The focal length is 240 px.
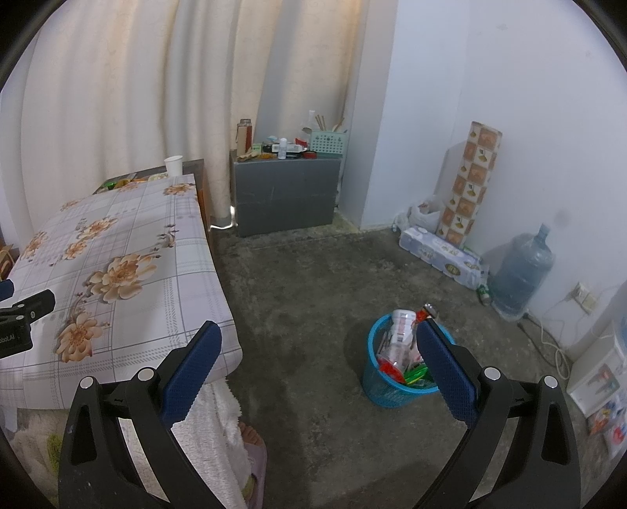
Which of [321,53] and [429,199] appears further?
[429,199]

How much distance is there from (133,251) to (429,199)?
1.595 metres

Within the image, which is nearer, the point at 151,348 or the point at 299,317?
the point at 151,348

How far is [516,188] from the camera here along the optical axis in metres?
0.924

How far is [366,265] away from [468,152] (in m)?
0.800

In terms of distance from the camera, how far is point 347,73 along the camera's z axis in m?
1.112

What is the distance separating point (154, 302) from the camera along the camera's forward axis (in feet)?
0.796

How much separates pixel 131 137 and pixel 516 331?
2.033 metres

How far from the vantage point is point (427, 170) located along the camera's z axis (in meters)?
1.336

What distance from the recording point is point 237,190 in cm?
105.1

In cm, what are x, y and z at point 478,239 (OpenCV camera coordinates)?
(94.4, -11.1, 121.7)

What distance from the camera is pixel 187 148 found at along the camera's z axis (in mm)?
958

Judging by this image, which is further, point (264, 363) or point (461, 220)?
point (461, 220)

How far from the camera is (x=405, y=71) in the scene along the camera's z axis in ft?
2.906

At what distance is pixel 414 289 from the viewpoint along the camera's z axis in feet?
3.366

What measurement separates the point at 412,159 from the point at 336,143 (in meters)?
0.452

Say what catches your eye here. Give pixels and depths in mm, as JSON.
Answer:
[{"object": "concrete floor", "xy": [298, 282], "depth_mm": 990}, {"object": "blue basket", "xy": [396, 386], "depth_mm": 450}]

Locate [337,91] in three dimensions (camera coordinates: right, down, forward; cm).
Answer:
(10.4, -97.4, 117.6)
